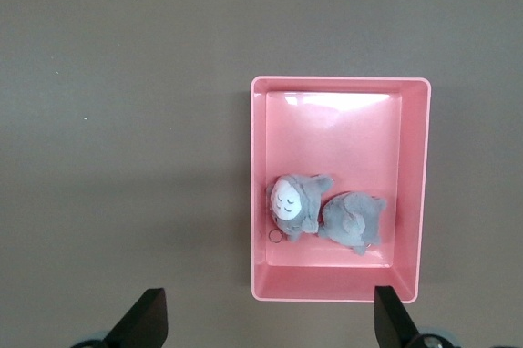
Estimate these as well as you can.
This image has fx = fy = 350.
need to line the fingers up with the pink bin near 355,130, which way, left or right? right
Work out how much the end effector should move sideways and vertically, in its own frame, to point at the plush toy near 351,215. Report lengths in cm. right 9.8cm, down 5.6cm
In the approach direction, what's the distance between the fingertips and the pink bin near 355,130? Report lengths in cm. approximately 42.2cm
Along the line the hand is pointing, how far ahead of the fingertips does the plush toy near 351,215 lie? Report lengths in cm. approximately 34.8cm
